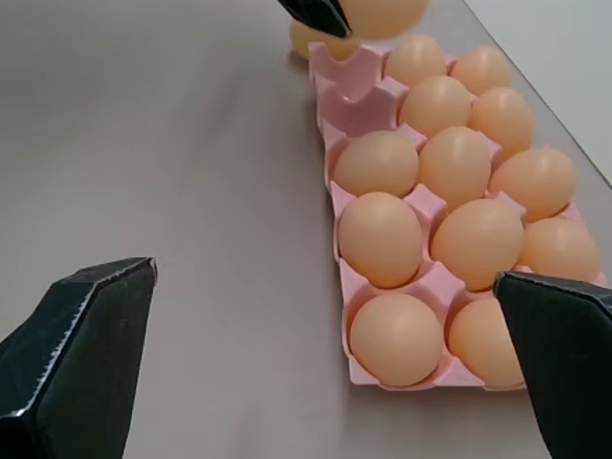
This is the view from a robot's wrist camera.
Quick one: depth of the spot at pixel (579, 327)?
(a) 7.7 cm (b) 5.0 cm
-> a
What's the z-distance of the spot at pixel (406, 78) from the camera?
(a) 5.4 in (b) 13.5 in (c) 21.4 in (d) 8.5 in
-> b
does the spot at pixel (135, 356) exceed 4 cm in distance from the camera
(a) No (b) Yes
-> b
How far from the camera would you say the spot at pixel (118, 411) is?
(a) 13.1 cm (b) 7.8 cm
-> b
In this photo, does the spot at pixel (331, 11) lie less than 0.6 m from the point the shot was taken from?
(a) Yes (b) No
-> a
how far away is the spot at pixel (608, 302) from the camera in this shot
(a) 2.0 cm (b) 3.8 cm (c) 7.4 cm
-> c
